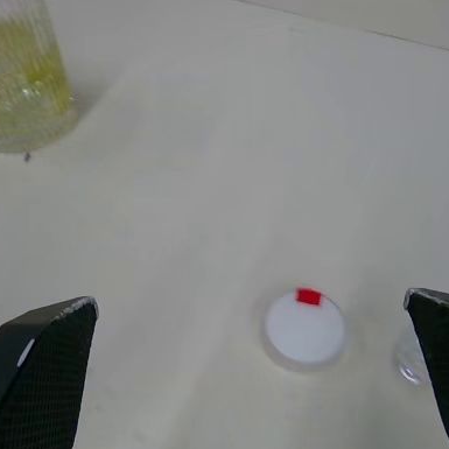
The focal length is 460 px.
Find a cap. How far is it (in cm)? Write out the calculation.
Location: (306, 329)
Endpoints: (264, 327), (344, 327)
Apparent span = 344 - 264 = 80 px
Physical span: about 3.6 cm
Distance = focal length * physical span / apparent span = 460 * 3.6 / 80 = 20.7 cm
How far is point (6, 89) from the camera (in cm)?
25.1
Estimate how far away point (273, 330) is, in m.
0.209
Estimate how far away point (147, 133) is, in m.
0.294
